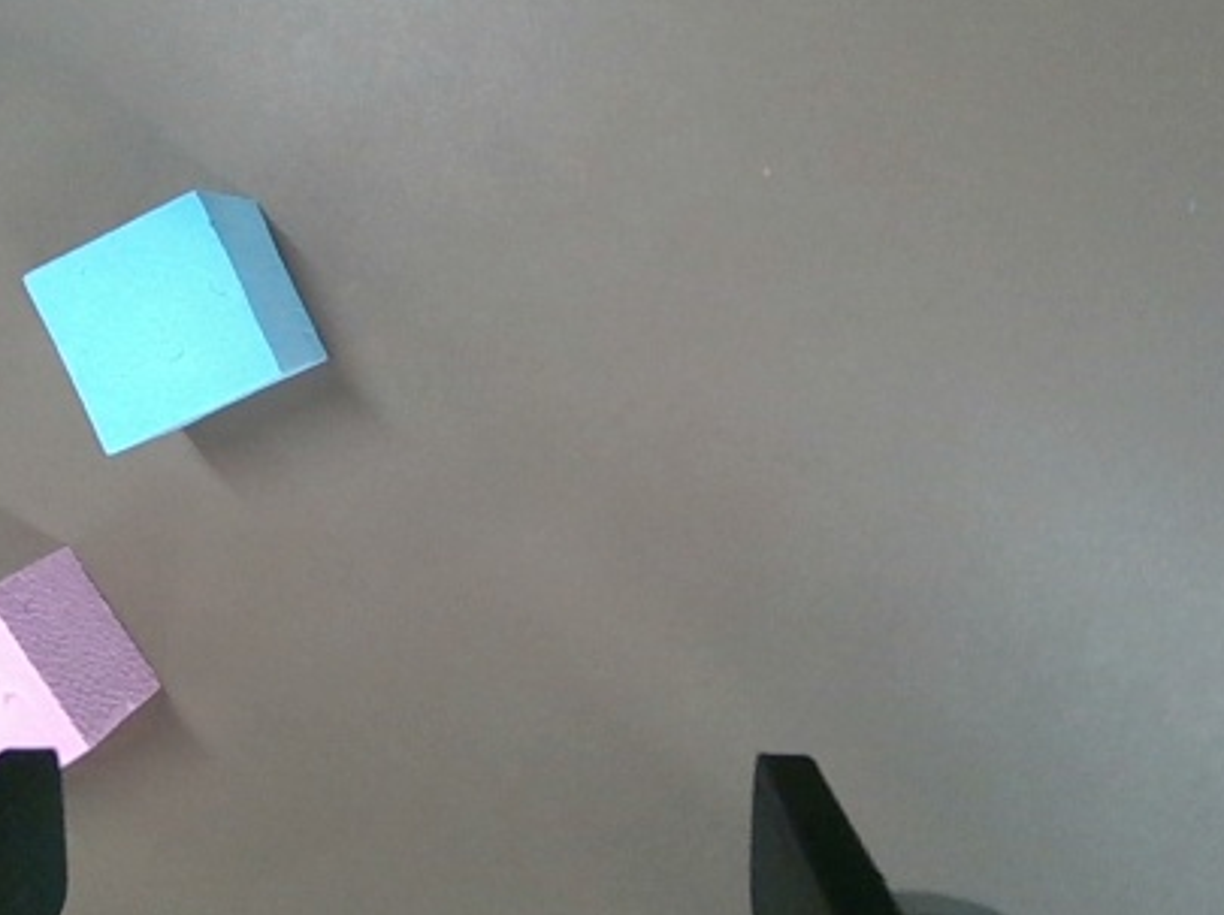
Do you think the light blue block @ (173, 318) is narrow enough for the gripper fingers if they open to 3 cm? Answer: no
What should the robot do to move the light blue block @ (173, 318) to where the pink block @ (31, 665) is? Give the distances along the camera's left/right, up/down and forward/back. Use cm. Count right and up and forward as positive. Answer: -4.9, -10.6, +1.9
